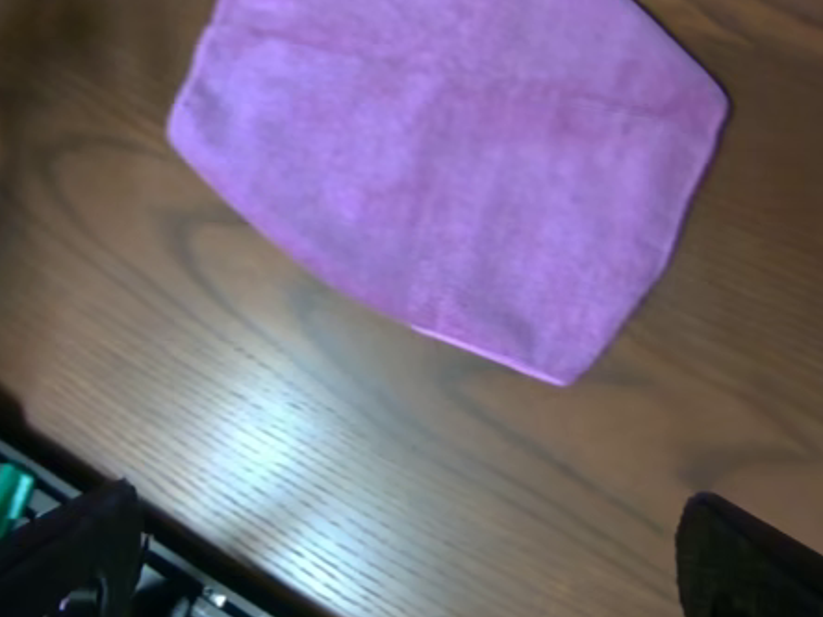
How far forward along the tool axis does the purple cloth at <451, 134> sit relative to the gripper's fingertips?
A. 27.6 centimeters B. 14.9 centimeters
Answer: A
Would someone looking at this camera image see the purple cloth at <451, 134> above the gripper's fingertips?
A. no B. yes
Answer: B
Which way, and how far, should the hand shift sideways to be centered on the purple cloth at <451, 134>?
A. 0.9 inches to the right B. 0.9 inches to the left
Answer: A
